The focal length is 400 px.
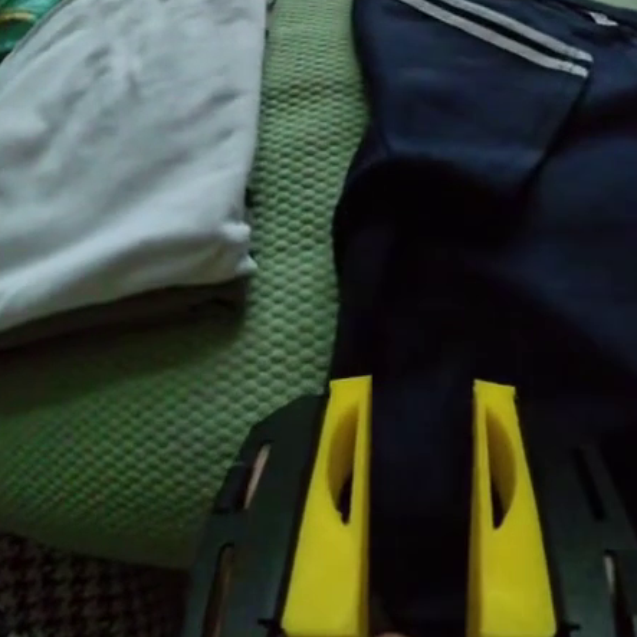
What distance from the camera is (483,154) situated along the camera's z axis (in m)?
0.213

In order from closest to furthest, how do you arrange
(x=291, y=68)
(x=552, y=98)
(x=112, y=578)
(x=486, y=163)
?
(x=486, y=163) → (x=552, y=98) → (x=291, y=68) → (x=112, y=578)

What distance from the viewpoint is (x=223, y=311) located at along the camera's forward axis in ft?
0.757

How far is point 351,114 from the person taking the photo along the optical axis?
0.871ft

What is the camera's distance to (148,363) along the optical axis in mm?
230

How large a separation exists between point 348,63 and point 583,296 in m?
0.237

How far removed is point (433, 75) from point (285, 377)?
0.219m

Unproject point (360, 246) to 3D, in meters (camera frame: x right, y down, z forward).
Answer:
(0.020, -0.036, 0.203)

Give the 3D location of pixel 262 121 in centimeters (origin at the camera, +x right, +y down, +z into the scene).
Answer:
(-4.5, -14.0, 28.0)

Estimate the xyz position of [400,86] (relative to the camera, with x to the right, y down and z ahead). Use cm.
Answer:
(4.3, -15.0, 24.0)

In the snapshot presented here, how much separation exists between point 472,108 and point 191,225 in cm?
18.3

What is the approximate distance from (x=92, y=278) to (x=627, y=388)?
295 mm

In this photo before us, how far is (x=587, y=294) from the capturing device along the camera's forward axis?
192 millimetres

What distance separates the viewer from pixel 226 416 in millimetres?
213

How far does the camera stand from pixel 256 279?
9.27 inches

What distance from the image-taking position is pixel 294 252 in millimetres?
238

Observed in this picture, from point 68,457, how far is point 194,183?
17.9 cm

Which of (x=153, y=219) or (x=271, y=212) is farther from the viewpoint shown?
(x=271, y=212)

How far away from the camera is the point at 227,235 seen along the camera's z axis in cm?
20.8

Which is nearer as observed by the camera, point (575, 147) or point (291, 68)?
point (575, 147)

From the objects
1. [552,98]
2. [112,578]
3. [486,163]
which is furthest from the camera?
[112,578]

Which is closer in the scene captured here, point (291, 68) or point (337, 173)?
point (337, 173)

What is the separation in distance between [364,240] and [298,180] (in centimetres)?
7.8
